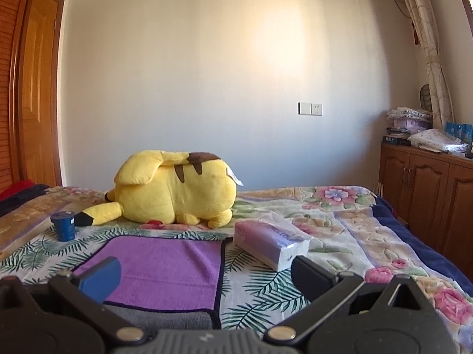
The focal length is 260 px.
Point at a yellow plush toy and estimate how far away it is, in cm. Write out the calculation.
Pixel: (166, 187)
Opposite edges: (157, 220), (159, 150)
Apparent size = √((159 - 157)² + (220 - 150)²) = 70 px
Real size ≈ 21.6 cm
Depth = focal length × real size / apparent size = 260 × 21.6 / 70 = 80.2 cm
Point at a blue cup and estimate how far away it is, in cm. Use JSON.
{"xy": [63, 220], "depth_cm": 57.3}
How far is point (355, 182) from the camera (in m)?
1.669
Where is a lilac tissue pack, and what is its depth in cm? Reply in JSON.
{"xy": [274, 242], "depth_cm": 47.6}
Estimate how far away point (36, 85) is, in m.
1.471
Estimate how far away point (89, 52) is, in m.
1.640
